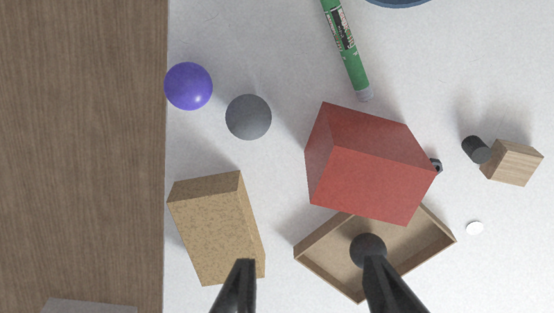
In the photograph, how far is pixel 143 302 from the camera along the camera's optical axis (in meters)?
1.629

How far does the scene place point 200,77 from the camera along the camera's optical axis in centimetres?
33.8

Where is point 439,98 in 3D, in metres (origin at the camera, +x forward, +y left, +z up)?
(0.383, -0.155, 0.055)

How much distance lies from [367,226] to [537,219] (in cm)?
19.0

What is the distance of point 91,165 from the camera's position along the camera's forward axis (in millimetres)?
1307

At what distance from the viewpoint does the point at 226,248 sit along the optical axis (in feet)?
1.400

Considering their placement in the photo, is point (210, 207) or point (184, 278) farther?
point (184, 278)

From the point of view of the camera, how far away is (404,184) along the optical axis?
32.5 cm

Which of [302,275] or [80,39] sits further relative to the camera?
[80,39]

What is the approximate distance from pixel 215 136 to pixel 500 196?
313 mm

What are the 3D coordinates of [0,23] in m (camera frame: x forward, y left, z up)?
(1.082, 0.750, 0.362)

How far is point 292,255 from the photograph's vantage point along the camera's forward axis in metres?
0.483

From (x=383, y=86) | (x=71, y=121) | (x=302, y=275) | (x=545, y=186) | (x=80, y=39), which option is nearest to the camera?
(x=383, y=86)

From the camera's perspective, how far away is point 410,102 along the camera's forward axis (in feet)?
1.263

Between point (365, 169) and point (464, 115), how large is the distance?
5.66 inches

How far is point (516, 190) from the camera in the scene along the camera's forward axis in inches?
17.17

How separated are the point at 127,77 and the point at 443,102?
990 millimetres
